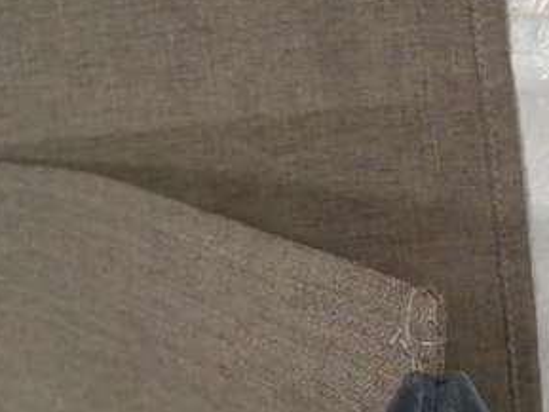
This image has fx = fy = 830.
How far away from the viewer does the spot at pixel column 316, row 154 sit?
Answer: 266 millimeters
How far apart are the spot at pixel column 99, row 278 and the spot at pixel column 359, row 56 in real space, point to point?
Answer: 111 millimeters
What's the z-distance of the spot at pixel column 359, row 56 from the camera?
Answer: 260 millimeters
